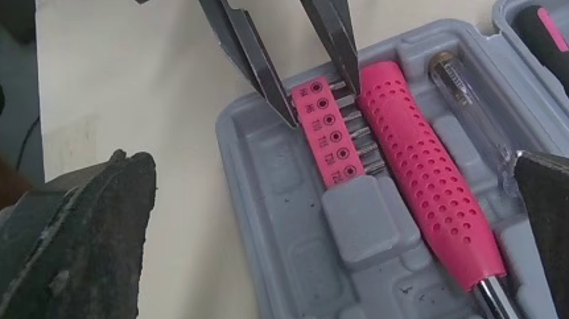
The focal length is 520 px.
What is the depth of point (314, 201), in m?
0.205
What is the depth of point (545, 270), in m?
0.089
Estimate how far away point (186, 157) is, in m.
0.238
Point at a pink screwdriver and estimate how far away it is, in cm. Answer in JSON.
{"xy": [448, 214], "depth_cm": 17.3}
